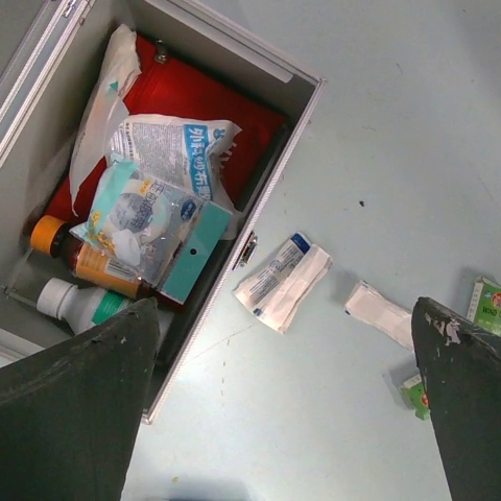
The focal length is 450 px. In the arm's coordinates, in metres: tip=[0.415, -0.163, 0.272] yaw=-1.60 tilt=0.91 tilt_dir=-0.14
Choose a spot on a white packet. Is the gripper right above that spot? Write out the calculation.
White packet: at (179, 148)
Going straight down, the gripper lands at: (244, 280)
Offset right in the picture ≈ -0.052 m
Offset up in the picture ≈ 0.100 m
Picture right, in the arm's axes = (cos(yaw), sin(yaw)) = (cos(-1.60), sin(-1.60)) = (-0.029, -1.000)
Picture up, in the arm's axes = (-sin(yaw), cos(yaw)) = (1.000, -0.029)
Move = offset right × picture right + offset up × picture up = -0.052 × (-0.029, -1.000) + 0.100 × (1.000, -0.029) = (0.102, 0.049) m
Target = tip + move = (0.415, -0.163) + (0.102, 0.049) = (0.517, -0.114) m
Distance to move = √(0.102² + 0.049²) = 0.113 m
Lined up (within 0.02 m)? 0.113 ≥ 0.02, so no
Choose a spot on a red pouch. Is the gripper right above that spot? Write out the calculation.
Red pouch: at (175, 91)
Going straight down, the gripper lands at: (244, 280)
Offset right in the picture ≈ -0.057 m
Offset up in the picture ≈ 0.149 m
Picture right, in the arm's axes = (cos(yaw), sin(yaw)) = (cos(-1.60), sin(-1.60)) = (-0.029, -1.000)
Picture up, in the arm's axes = (-sin(yaw), cos(yaw)) = (1.000, -0.029)
Move = offset right × picture right + offset up × picture up = -0.057 × (-0.029, -1.000) + 0.149 × (1.000, -0.029) = (0.151, 0.053) m
Target = tip + move = (0.415, -0.163) + (0.151, 0.053) = (0.566, -0.110) m
Distance to move = √(0.151² + 0.053²) = 0.160 m
Lined up (within 0.02 m)? 0.160 ≥ 0.02, so no
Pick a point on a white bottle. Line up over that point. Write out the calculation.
White bottle: at (84, 307)
Going straight down, the gripper lands at: (244, 280)
Offset right in the picture ≈ -0.126 m
Offset up in the picture ≈ -0.019 m
Picture right, in the arm's axes = (cos(yaw), sin(yaw)) = (cos(-1.60), sin(-1.60)) = (-0.029, -1.000)
Picture up, in the arm's axes = (-sin(yaw), cos(yaw)) = (1.000, -0.029)
Move = offset right × picture right + offset up × picture up = -0.126 × (-0.029, -1.000) + (-0.019) × (1.000, -0.029) = (-0.015, 0.127) m
Target = tip + move = (0.415, -0.163) + (-0.015, 0.127) = (0.400, -0.036) m
Distance to move = √((-0.015)² + 0.127²) = 0.128 m
Lined up already (within 0.02 m)? 0.128 ≥ 0.02, so no
